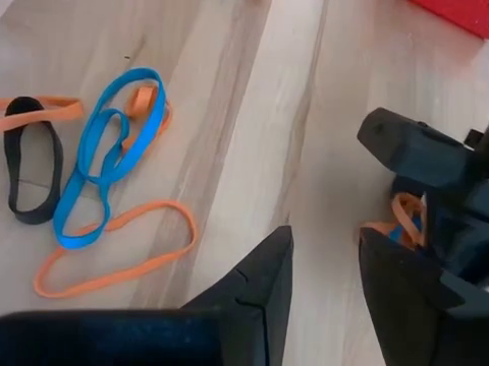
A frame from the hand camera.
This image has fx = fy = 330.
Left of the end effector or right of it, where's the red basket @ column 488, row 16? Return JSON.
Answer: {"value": "right"}
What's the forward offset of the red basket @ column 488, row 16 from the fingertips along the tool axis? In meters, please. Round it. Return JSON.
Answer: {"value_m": 0.27}
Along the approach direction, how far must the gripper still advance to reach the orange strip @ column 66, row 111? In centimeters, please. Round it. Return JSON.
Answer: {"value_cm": 6}
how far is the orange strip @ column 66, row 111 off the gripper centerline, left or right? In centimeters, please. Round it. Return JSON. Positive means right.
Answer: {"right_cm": -12}
